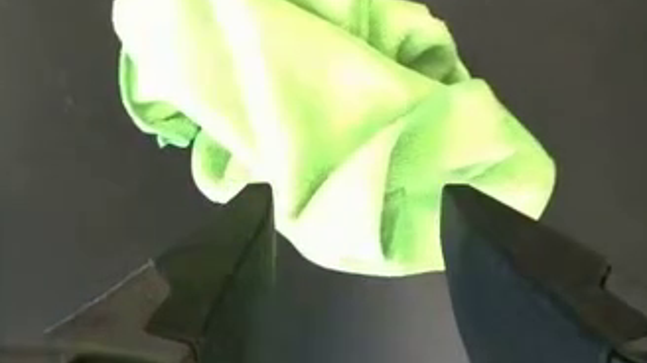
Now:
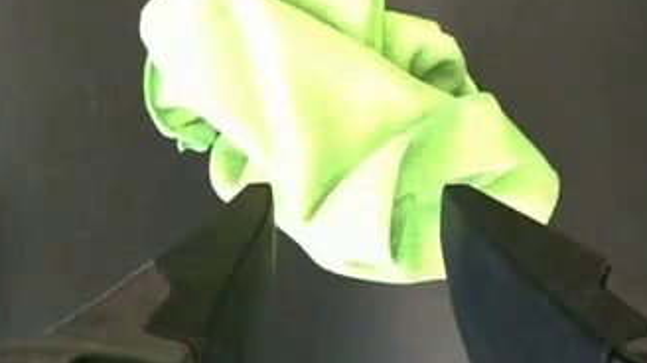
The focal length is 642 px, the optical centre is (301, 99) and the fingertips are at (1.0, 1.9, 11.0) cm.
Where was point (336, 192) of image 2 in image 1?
[324, 187]
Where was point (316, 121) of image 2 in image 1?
[301, 113]
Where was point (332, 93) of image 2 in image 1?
[316, 84]
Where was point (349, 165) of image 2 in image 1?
[337, 158]
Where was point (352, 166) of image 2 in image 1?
[340, 159]
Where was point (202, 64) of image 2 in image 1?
[178, 55]
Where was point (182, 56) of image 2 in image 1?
[158, 47]
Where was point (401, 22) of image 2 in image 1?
[388, 7]
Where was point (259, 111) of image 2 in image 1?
[240, 104]
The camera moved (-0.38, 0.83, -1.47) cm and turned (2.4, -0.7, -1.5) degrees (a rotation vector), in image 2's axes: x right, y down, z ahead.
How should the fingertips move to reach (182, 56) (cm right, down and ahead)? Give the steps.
Match in image 1: (158, 47)
Lens distortion: small
With the camera's turn undone = (158, 47) rotated by (-2.4, 0.7, 1.5) degrees = (168, 70)
Parallax in x = 168 − 182 = -14 px
Pixels from centre = 168 − 301 = -133 px
Depth = (focal length × move right − pixels from centre × move ahead) ÷ parallax = (642 × (-0.38) − (-133) × (-1.47)) ÷ (-14) = (-243.96 − 195.51) ÷ (-14) = -439.47 ÷ (-14) = 31.4 cm
Right of the camera = (x − centre x) × depth ÷ focal length = (182 − 301) × 31.4 ÷ 642 = -5.8 cm
Down from the camera = (y − centre y) × depth ÷ focal length = (56 − 99) × 31.4 ÷ 642 = -2.1 cm
From the fingertips = (right, down, depth) − fingertips = (-5.8, -2.1, 31.4) − (1.0, 1.9, 11.0) = (-6.8, -4.0, 20.4) cm
Is that point where the fingertips would close? no
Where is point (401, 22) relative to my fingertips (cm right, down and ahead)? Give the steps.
Match in image 1: (388, 7)
Lens distortion: small
With the camera's turn undone = (388, 7) rotated by (-2.4, 0.7, 1.5) degrees = (398, 37)
Parallax in y = 37 − 22 = 15 px
Pixels from centre = 37 − 99 = -62 px
Depth = (focal length × move down − pixels from centre × move ahead) ÷ parallax = (642 × 0.83 − (-62) × (-1.47)) ÷ 15 = (532.86 − 91.14) ÷ 15 = 441.72 ÷ 15 = 29.4 cm
Right of the camera = (x − centre x) × depth ÷ focal length = (401 − 301) × 29.4 ÷ 642 = 4.6 cm
Down from the camera = (y − centre y) × depth ÷ focal length = (22 − 99) × 29.4 ÷ 642 = -3.5 cm
From the fingertips = (right, down, depth) − fingertips = (4.6, -3.5, 29.4) − (1.0, 1.9, 11.0) = (3.6, -5.4, 18.4) cm
Is that point where the fingertips would close? no
